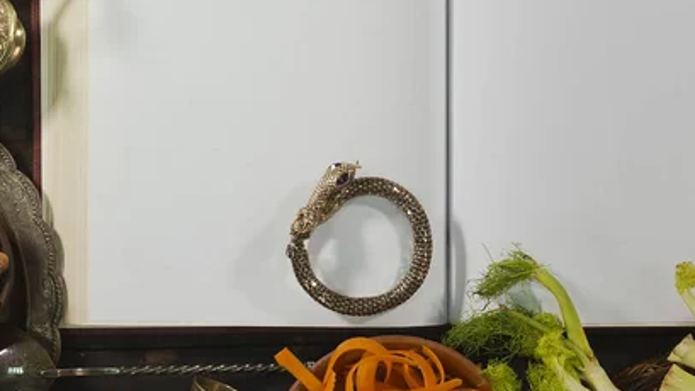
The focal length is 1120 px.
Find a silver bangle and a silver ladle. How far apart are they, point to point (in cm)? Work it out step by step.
Silver bangle: pixel (330, 206), depth ≈ 63.9 cm
Silver ladle: pixel (31, 373), depth ≈ 63.8 cm
Gap in the image plane ≈ 19.5 cm
Depth gap = 63.9 - 63.8 = 0.1 cm
Straight-line distance = √(gap in the image plane² + depth gap²) = √(19.5² + 0.1²) = 19.5 cm
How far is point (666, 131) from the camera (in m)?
0.65
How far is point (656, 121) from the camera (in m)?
0.65
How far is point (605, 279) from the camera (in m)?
0.65
